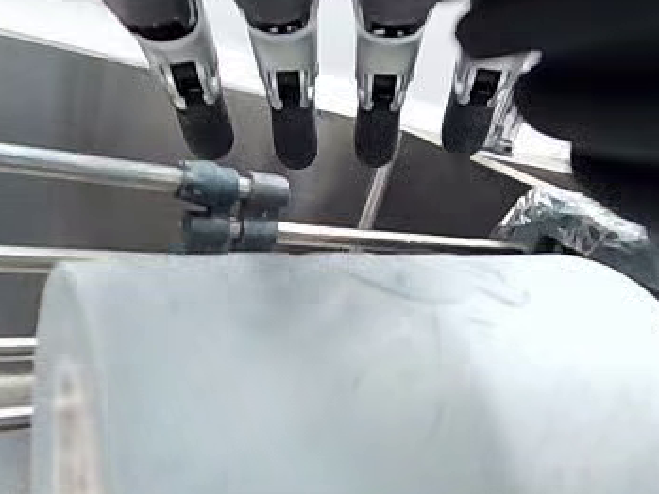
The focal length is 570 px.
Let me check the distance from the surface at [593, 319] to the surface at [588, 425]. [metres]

0.022 meters.

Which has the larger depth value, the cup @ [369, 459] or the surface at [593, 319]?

The surface at [593, 319].

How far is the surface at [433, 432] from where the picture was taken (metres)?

0.083 meters.

